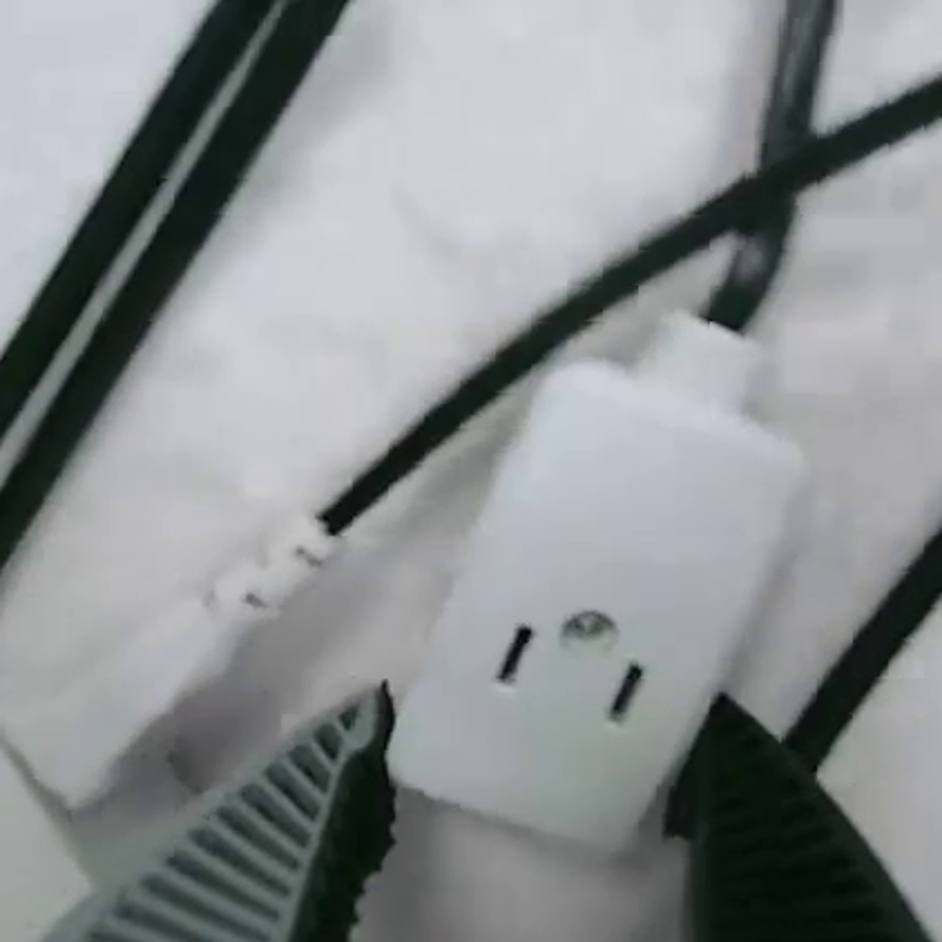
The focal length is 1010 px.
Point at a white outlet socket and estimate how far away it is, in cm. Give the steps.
Pixel: (608, 579)
Opposite edges: (511, 822), (712, 323)
Size in pixels = sqrt((712 - 511)^2 + (822 - 323)^2) = 538 px
Physical size: about 5.5 cm
Distance = focal length * physical size / size in pixels = 1010 * 5.5 / 538 = 10.3 cm
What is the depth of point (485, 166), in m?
0.107
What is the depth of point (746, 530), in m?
0.096
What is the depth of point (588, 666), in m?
0.101
